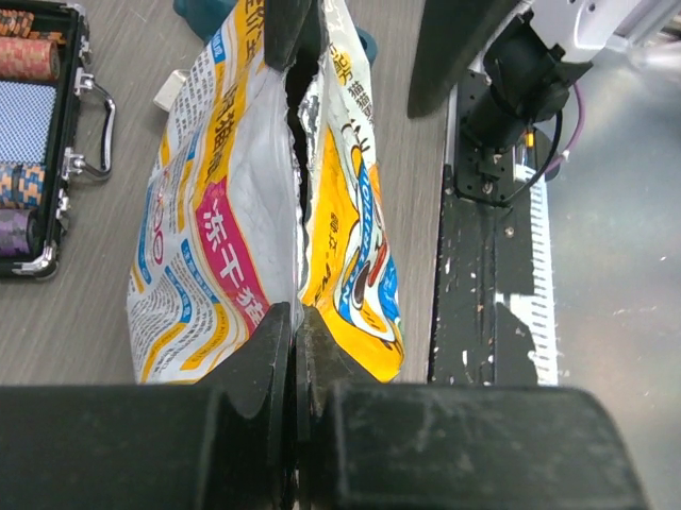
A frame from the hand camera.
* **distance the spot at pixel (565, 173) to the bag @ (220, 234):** 53.9 centimeters.
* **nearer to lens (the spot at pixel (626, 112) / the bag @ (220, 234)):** The bag @ (220, 234).
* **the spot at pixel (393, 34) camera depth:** 61.9 centimeters.
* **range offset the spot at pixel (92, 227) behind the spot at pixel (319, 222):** 24.3 centimeters.
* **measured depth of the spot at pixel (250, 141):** 15.4 centimeters.
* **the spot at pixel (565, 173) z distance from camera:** 58.9 centimeters.
